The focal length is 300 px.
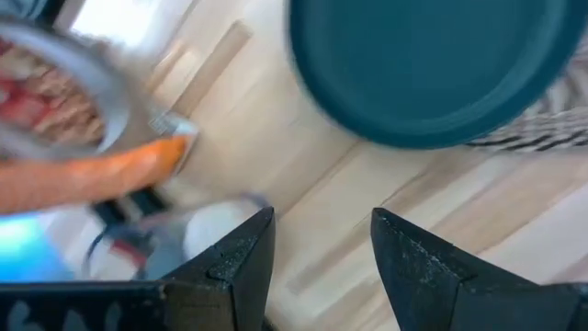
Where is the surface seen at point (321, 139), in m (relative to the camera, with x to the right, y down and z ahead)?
(0.022, -0.027, 0.274)

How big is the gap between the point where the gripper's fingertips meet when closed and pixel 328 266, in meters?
0.19

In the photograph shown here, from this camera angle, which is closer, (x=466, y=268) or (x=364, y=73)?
(x=466, y=268)

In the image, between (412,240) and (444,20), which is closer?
(412,240)

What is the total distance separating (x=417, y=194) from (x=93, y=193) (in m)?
0.25

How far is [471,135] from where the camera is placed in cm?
22.1

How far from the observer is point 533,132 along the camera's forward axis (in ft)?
0.73

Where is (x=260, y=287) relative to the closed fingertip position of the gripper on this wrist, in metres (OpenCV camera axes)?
(-0.020, 0.014, -0.026)

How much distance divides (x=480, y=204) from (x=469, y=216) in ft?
0.04

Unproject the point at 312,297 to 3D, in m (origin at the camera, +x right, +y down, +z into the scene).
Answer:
(0.016, 0.128, 0.294)

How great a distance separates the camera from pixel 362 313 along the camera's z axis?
281 millimetres

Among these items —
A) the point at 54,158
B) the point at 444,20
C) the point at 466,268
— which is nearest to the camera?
the point at 466,268

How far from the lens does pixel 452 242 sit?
25.1 cm

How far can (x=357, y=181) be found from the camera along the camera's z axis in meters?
0.27

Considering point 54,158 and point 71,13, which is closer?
point 54,158

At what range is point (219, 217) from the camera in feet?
0.86

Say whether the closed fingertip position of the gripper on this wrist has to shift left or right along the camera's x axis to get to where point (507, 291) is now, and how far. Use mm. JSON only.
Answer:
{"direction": "right", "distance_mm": 24}

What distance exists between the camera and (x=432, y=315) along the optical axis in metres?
0.07

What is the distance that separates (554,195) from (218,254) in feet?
0.87

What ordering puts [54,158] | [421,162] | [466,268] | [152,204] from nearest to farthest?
[466,268], [54,158], [421,162], [152,204]

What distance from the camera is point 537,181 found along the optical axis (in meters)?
0.23

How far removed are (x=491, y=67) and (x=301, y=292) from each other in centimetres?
25.5

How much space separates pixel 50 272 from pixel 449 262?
52.7 cm

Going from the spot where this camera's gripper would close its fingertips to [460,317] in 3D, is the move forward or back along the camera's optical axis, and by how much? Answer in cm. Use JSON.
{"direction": "back", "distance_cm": 5.3}

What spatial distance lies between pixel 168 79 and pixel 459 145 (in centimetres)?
28.8

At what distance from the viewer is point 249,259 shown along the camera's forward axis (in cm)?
7.0

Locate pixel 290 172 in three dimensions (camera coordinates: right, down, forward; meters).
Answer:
(-0.006, 0.004, 0.287)
